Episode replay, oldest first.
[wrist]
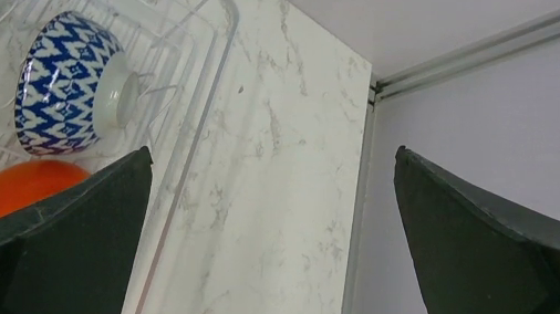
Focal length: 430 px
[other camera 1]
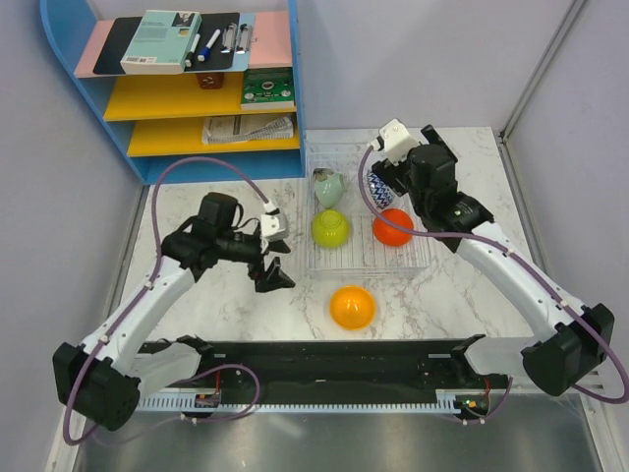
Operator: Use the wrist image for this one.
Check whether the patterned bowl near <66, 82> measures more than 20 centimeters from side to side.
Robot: no
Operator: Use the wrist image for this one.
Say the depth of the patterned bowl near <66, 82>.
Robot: approx. 29.2 centimeters
